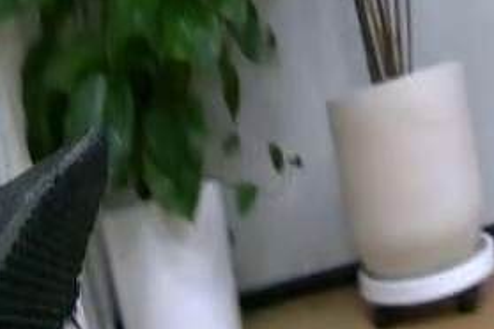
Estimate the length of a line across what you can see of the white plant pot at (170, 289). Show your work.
Actual size ~ 35.0 cm
Edges: (117, 301), (233, 275)
Size in the image = sqrt((233 - 117)**2 + (301 - 275)**2) = 119 px
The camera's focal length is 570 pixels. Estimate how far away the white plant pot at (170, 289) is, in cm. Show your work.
Distance from the camera = focal length * actual size / size in the image = 570 * 35.0 / 119 = 167.6 cm
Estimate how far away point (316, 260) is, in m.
2.13
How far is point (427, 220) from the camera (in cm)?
151.1
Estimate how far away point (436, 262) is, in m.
1.52
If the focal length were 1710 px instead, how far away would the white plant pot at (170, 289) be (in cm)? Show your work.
Distance from the camera = focal length * actual size / size in the image = 1710 * 35.0 / 119 = 502.9 cm
